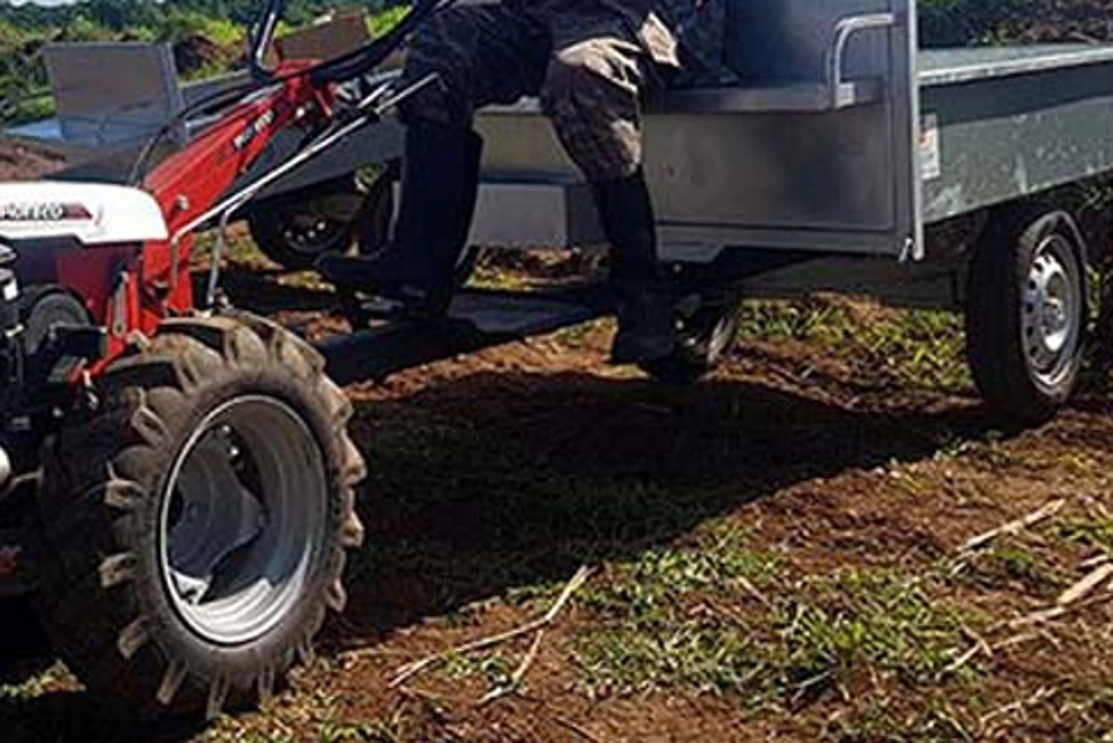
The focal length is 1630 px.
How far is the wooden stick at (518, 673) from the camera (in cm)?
366.4
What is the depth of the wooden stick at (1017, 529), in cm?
474.2
